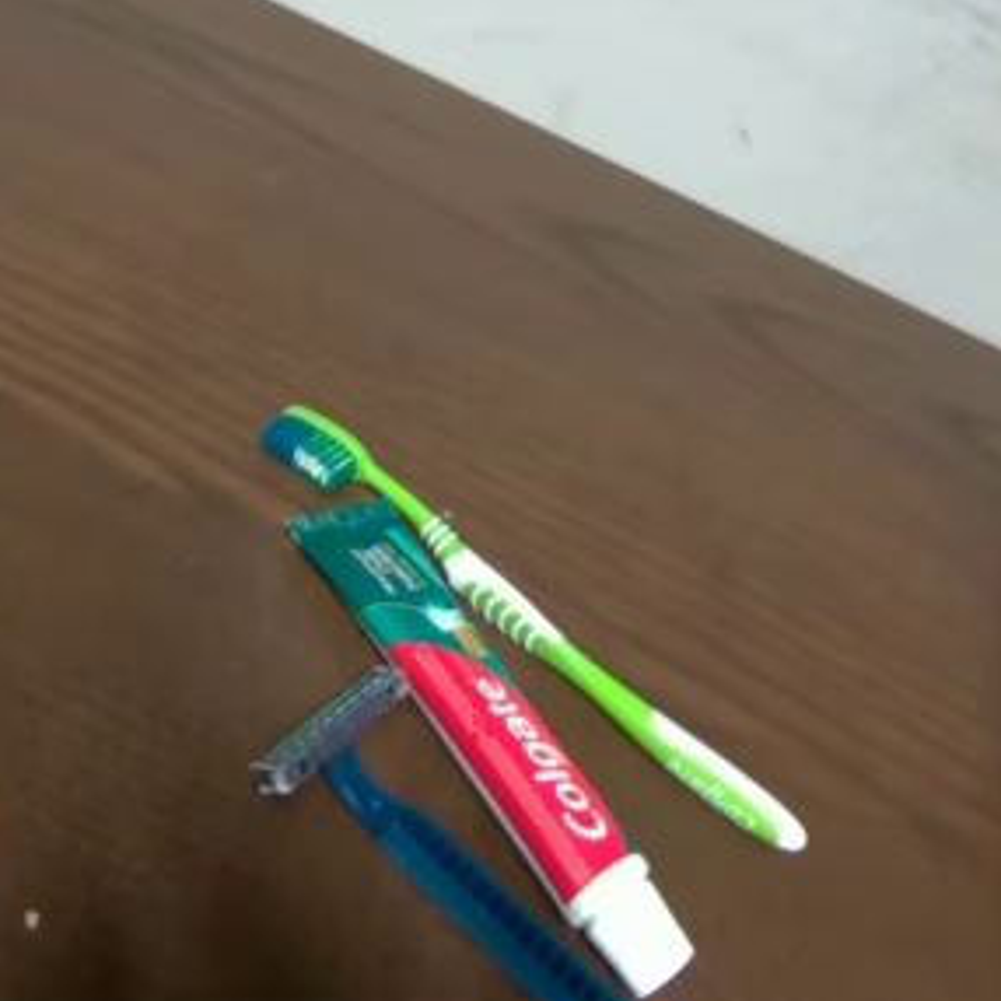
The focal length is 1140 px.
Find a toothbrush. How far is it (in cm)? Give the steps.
Pixel: (306, 435)
Endpoints: (276, 417), (804, 838)
Apparent span = √((804 − 276)² + (838 − 417)²) = 675 px
Actual span ≈ 18.5 cm
Distance from the camera = focal length × actual span / apparent span = 1140 × 18.5 / 675 = 31.2 cm
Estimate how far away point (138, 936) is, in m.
0.22
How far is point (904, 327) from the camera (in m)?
0.58
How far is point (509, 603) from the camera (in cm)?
31.2
